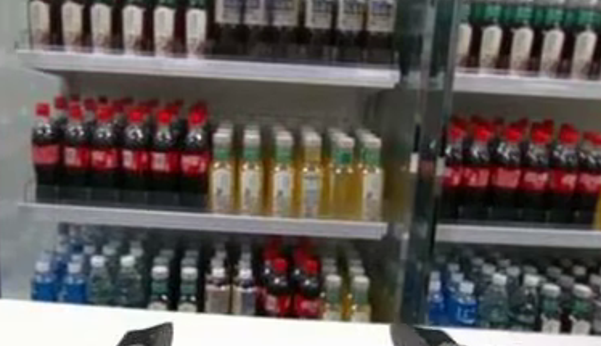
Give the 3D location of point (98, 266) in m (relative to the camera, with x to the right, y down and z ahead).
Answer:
(-0.492, 0.227, 1.243)

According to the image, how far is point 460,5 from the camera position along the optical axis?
1.151 metres

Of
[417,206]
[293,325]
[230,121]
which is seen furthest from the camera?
[230,121]

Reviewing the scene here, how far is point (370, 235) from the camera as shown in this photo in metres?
1.283

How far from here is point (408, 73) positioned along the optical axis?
122.0cm

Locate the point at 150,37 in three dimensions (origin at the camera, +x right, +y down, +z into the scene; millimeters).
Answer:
(-356, -317, 1242)

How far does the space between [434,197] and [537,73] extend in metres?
0.418

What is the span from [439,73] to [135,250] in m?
0.847

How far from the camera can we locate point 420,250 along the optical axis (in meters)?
1.206

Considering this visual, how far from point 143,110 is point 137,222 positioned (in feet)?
0.946

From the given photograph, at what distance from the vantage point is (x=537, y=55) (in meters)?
1.332

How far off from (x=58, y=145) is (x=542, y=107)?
133.2 cm

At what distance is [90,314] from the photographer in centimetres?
52.7

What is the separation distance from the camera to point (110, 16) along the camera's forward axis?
1.212m

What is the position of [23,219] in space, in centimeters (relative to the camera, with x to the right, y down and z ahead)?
(-68.4, 11.4, 124.6)

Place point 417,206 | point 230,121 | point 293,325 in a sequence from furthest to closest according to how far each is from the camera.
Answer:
point 230,121 > point 417,206 > point 293,325

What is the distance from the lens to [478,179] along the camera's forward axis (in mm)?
1322

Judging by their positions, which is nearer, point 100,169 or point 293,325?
point 293,325

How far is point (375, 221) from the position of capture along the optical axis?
4.261ft

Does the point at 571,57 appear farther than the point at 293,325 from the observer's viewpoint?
Yes

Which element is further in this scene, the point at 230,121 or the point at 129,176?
the point at 230,121

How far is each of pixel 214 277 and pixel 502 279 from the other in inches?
27.98

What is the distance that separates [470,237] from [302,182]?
42.2cm
